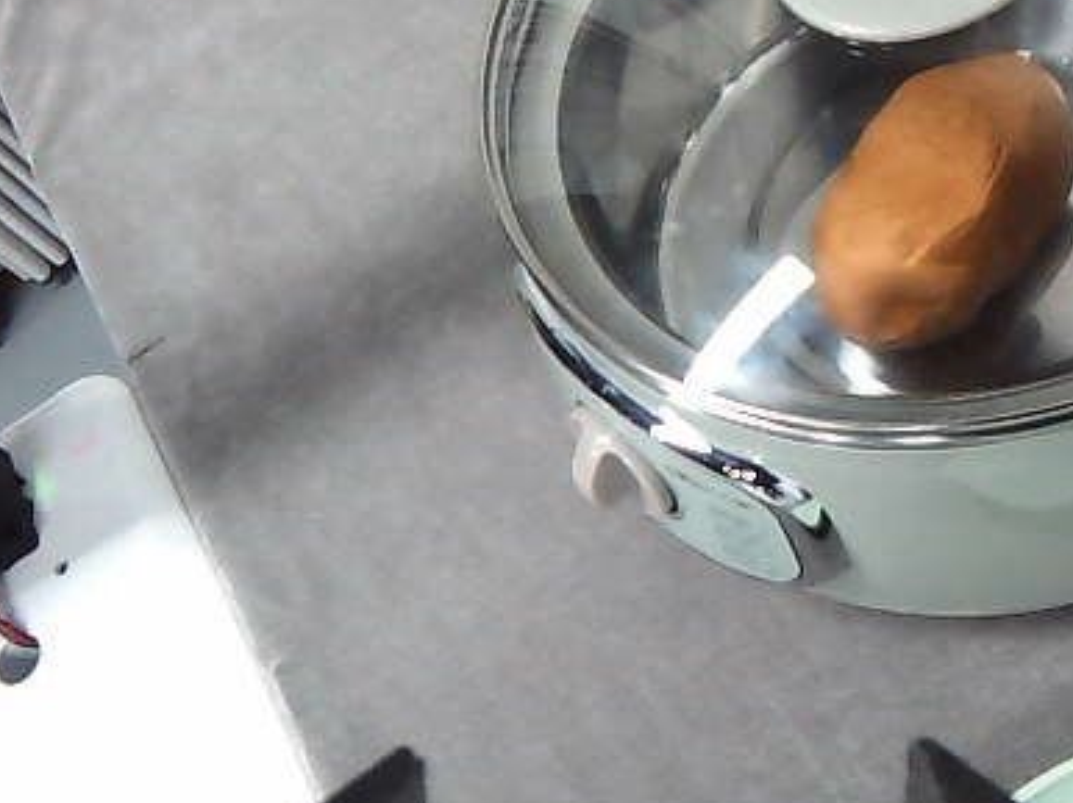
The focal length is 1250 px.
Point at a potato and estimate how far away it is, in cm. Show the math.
Location: (949, 195)
Endpoints: (847, 334), (1041, 69)
Apparent size = √((1041 − 847)² + (334 − 69)²) = 328 px
Real size ≈ 8.9 cm
Distance from the camera = focal length × real size ÷ apparent size = 1250 × 8.9 ÷ 328 = 33.9 cm
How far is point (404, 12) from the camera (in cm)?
56.8
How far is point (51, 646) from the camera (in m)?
0.476
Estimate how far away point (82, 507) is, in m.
0.500
